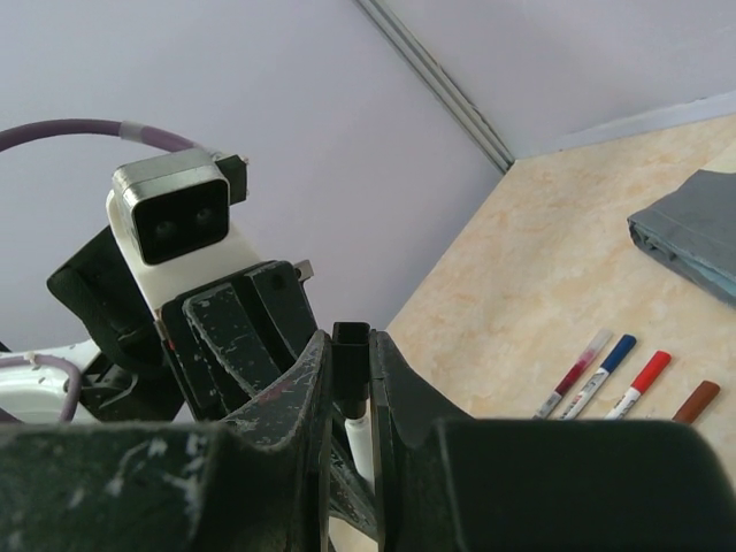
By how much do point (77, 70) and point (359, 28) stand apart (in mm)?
478

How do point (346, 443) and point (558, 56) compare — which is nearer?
point (346, 443)

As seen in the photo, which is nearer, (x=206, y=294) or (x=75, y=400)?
(x=206, y=294)

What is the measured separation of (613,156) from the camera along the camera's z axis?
66.0 centimetres

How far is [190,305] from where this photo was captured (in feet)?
0.613

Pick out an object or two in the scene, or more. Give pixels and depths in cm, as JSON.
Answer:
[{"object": "black cap", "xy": [351, 343], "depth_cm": 14.0}, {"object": "folded grey cloth", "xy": [690, 229], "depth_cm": 43.2}, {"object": "brown-red cap", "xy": [697, 401], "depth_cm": 34.3}]

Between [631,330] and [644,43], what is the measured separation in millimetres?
393

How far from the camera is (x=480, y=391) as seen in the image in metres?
0.541

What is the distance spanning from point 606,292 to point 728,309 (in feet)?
0.405

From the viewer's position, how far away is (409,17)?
82.0 centimetres

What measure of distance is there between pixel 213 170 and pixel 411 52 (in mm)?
784

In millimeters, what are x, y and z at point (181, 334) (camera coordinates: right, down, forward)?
(-80, 23, 193)

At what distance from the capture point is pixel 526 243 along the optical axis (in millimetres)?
678

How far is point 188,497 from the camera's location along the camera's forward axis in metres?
0.032

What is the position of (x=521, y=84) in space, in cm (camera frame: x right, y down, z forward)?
(26.7, -33.9, 77.7)

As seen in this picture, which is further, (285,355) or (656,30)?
(656,30)

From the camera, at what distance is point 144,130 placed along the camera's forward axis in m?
0.218

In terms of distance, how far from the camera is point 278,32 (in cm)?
78.4
